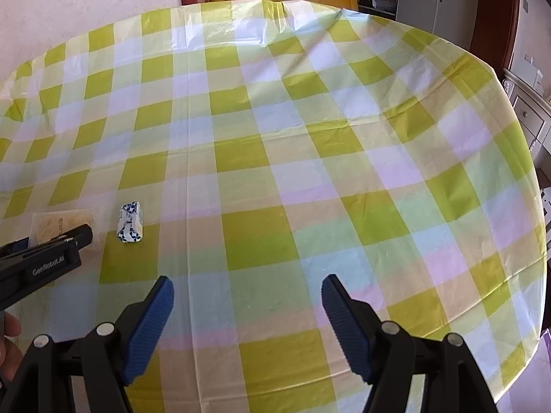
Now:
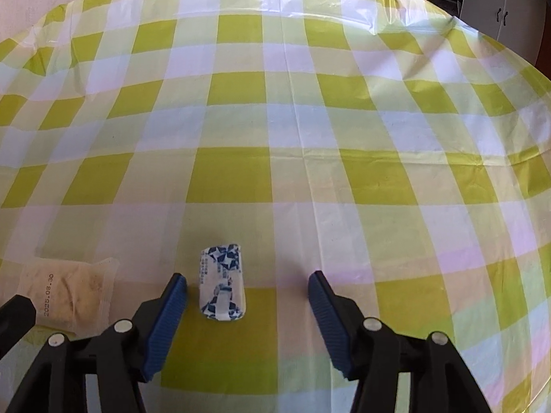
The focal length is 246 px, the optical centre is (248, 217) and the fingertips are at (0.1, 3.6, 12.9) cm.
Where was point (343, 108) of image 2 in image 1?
[225, 113]
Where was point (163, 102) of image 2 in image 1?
[107, 133]
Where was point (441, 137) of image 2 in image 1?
[305, 115]
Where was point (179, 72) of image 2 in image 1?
[117, 109]
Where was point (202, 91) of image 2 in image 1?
[131, 121]
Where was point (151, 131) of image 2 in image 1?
[100, 153]
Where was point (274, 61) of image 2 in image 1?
[179, 90]
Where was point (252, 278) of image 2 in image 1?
[149, 220]
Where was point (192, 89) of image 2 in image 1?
[125, 121]
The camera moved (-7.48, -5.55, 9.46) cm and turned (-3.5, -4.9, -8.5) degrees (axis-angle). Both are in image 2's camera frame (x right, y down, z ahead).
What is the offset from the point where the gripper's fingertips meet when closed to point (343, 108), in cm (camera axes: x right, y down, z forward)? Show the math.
Match in image 1: (225, 113)
Lens distortion: too large to triangulate
Depth ≈ 20.8 cm
Right of the camera ≈ 9.2 cm
Down from the camera ≈ -10.6 cm
From the fingertips = (right, down, depth) − fingertips = (9.2, -10.6, 20.8) − (0.1, 3.6, 12.9) = (9.1, -14.2, 7.9) cm
Between the fingers? no
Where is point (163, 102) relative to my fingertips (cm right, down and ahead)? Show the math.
Match in image 1: (107, 133)
Lens distortion: too large to triangulate
Depth ≈ 22.1 cm
Right of the camera ≈ -8.7 cm
Down from the camera ≈ -11.8 cm
From the fingertips = (right, down, depth) − fingertips = (-8.7, -11.8, 22.1) − (0.1, 3.6, 12.9) = (-8.8, -15.4, 9.2) cm
Between the fingers? no
